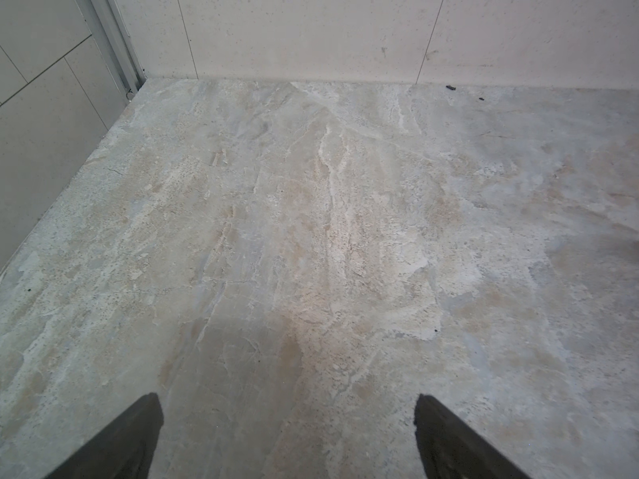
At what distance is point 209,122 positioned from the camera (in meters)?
0.28

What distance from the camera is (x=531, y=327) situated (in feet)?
0.58

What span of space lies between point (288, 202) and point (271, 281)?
0.07m

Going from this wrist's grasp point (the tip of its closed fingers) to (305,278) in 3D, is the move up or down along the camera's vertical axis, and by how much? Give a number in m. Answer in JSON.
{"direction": "up", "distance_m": 0.028}

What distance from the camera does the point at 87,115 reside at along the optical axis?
0.30m

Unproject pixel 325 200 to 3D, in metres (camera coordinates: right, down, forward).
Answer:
(0.003, -0.030, 0.224)

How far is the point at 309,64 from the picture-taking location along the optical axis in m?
0.35

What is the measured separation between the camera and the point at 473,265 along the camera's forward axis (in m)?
0.20

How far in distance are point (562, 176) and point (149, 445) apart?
0.34m

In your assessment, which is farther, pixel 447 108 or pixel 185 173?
pixel 447 108

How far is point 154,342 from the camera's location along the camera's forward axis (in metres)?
0.15

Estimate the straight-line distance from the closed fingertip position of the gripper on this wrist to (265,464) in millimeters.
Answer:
62

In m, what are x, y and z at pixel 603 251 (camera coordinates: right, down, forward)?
(0.200, 0.008, 0.214)

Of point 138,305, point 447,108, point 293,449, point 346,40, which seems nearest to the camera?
point 293,449

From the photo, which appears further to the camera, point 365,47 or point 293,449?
point 365,47

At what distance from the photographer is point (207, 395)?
0.14 metres

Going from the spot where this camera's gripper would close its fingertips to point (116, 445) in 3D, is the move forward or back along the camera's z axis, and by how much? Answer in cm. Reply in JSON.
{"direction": "back", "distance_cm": 3.2}

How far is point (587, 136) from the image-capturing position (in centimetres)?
29.3

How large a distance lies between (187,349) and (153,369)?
0.066 ft

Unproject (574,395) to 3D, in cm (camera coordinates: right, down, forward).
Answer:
(13.5, 7.8, 15.8)

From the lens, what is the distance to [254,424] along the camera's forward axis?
0.442 ft

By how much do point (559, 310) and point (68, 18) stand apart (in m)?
0.51

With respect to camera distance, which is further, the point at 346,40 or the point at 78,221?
the point at 346,40

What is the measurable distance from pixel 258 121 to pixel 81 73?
0.22 meters

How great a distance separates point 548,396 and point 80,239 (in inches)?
12.52

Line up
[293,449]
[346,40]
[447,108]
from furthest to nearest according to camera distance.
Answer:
1. [346,40]
2. [447,108]
3. [293,449]

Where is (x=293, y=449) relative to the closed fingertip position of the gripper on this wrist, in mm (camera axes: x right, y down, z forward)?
(-2, 45, 39)
